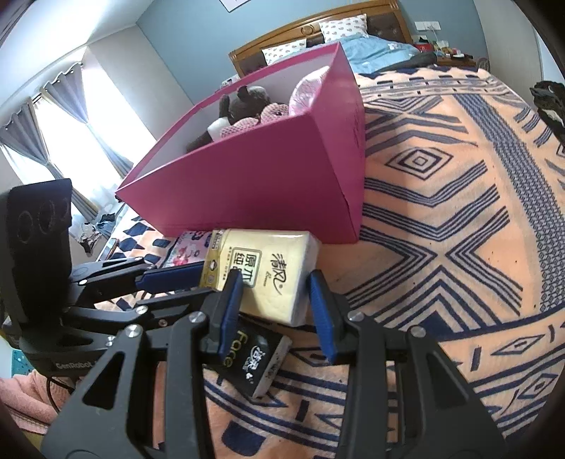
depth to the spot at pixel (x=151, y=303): 10.1 cm
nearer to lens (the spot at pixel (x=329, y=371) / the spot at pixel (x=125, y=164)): the spot at pixel (x=329, y=371)
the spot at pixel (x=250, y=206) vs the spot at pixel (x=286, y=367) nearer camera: the spot at pixel (x=286, y=367)
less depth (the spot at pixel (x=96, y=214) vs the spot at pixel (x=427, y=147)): the spot at pixel (x=427, y=147)
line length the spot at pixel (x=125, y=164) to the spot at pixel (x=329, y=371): 273.1 cm
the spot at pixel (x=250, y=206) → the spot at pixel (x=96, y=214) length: 251.3 cm
